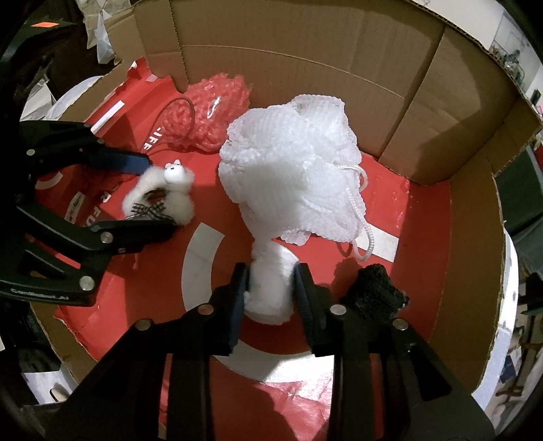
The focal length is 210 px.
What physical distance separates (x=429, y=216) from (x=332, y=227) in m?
0.103

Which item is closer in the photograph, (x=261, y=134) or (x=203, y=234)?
(x=261, y=134)

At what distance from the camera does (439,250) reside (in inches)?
4.46

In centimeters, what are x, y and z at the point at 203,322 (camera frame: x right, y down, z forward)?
(-2.4, 3.9, 6.7)

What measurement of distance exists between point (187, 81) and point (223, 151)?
149mm

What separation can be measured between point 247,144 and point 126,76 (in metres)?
0.209

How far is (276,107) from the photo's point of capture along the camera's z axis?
0.102 metres

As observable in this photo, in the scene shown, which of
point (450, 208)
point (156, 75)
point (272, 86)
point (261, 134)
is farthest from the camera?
point (156, 75)

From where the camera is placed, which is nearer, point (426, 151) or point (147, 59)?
point (426, 151)

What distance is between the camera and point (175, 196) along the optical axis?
0.131 meters

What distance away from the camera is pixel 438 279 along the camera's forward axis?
102 mm

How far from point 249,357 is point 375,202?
0.143 meters

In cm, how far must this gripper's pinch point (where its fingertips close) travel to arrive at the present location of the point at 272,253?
2.4

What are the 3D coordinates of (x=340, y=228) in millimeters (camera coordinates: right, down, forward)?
(37, 7, 105)

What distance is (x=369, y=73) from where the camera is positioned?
0.106 m

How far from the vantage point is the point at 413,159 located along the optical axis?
5.50 inches

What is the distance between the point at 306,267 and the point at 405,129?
12.5cm

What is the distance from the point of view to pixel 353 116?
14.3 centimetres

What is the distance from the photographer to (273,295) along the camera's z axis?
99 millimetres

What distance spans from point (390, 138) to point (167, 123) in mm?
172

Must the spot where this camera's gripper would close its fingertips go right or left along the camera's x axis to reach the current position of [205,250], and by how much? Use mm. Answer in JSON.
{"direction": "left", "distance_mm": 43}

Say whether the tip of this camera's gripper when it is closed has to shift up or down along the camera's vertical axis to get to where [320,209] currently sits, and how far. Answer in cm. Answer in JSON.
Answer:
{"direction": "up", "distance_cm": 3.9}

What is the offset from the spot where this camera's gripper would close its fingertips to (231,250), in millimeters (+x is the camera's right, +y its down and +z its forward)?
(-26, -14, 4)

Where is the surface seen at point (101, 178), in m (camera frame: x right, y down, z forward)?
(-0.142, -0.031, 0.133)

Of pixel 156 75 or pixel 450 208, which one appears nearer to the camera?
pixel 450 208

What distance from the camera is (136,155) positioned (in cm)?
13.6

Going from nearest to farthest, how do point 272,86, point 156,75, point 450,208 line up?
point 450,208, point 272,86, point 156,75
